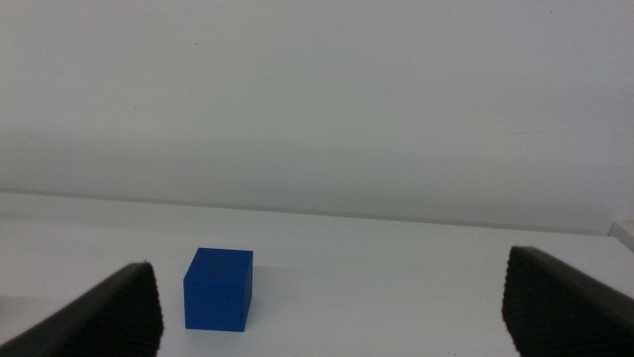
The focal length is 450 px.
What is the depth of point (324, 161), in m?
0.639
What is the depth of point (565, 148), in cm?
63.2
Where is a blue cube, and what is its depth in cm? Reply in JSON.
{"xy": [219, 277], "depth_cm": 37.2}
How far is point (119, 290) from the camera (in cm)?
10.1
